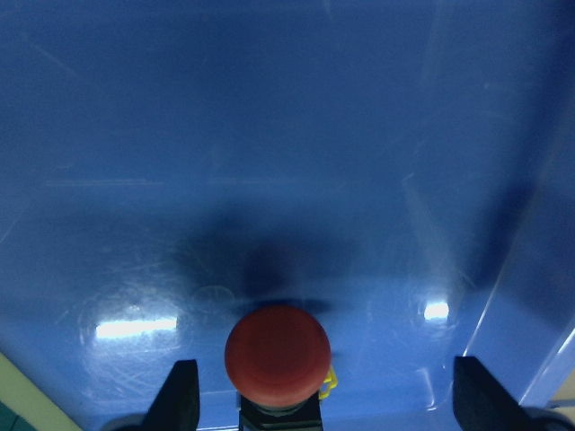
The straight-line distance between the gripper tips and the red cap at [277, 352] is 0.9 in.
